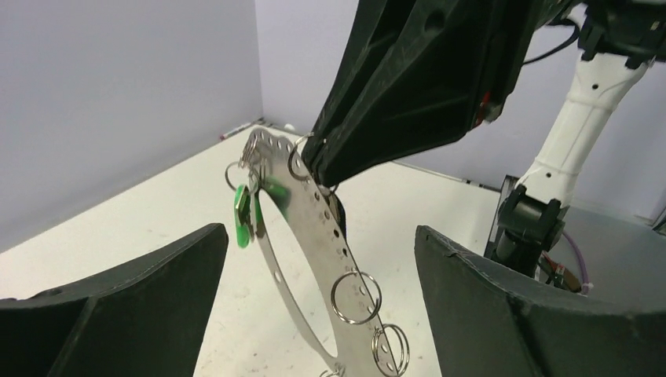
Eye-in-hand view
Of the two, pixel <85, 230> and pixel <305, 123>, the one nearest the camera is pixel <85, 230>.
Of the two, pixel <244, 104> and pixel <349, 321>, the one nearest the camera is pixel <349, 321>.
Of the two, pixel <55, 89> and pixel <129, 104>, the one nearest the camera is pixel <55, 89>.
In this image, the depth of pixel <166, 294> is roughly 3.8 inches.
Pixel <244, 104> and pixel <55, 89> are 19.4 inches apart.
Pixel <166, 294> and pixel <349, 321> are 3.6 inches apart.
